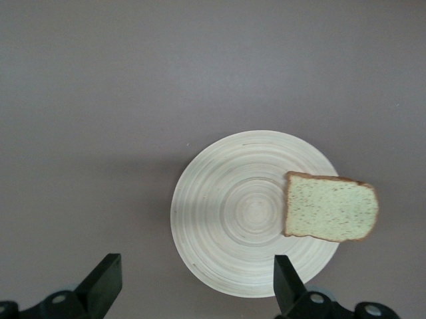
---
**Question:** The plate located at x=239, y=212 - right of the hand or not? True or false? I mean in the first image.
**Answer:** true

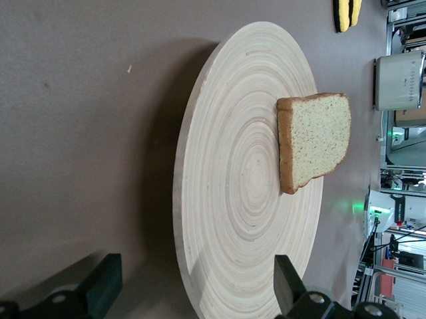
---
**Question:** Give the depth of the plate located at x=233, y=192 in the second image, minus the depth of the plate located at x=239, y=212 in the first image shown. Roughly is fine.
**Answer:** -9 inches

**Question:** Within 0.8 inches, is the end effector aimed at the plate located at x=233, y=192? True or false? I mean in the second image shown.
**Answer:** false

